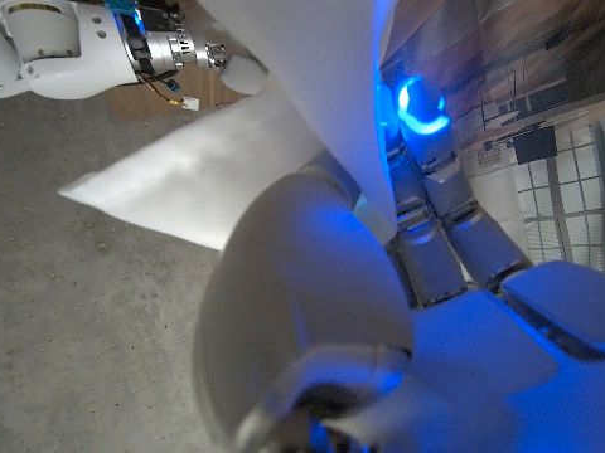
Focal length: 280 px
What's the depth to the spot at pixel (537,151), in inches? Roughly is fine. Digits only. 21
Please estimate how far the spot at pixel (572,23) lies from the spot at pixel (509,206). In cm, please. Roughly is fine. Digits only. 32
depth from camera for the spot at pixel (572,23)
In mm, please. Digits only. 447
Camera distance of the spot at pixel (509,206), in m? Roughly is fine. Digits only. 0.62
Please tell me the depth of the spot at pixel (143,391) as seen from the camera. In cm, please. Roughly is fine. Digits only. 70
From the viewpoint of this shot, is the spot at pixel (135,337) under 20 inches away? No
